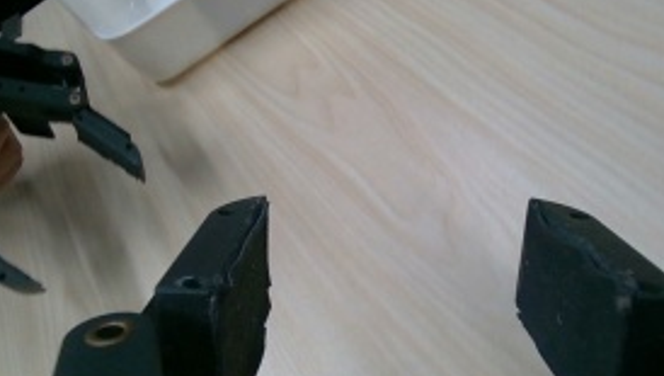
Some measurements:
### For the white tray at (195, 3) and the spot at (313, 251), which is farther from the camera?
the white tray at (195, 3)

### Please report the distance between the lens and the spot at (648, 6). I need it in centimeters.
25.1 cm

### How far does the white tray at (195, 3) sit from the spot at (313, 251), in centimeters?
17.7 cm

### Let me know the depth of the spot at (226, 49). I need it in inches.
14.3 in

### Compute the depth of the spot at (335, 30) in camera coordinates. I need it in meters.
0.330 m

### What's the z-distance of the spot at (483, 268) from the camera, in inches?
8.2 in

